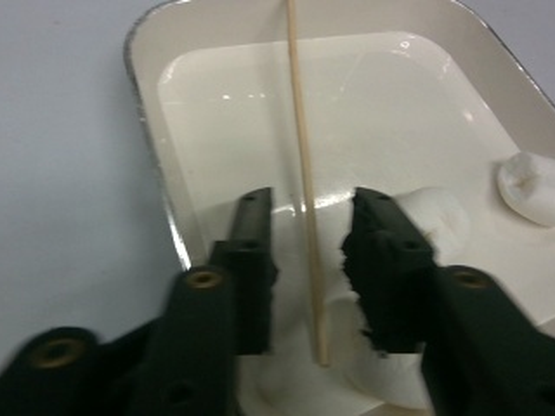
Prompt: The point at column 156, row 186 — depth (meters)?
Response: 0.119m.

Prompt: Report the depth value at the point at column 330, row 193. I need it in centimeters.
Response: The depth is 12.9cm.

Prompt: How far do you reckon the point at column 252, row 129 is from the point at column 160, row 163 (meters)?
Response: The distance is about 0.041m.

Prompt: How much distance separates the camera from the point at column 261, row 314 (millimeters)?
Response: It's about 67mm away.

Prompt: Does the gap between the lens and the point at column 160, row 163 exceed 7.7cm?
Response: yes

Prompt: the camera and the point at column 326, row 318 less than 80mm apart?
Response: no

